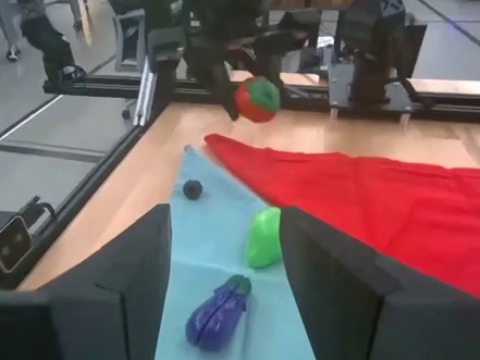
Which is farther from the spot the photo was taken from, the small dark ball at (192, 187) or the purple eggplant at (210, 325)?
the small dark ball
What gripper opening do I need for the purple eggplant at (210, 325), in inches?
1.2 in
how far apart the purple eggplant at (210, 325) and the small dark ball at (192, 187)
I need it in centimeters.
19.6 cm
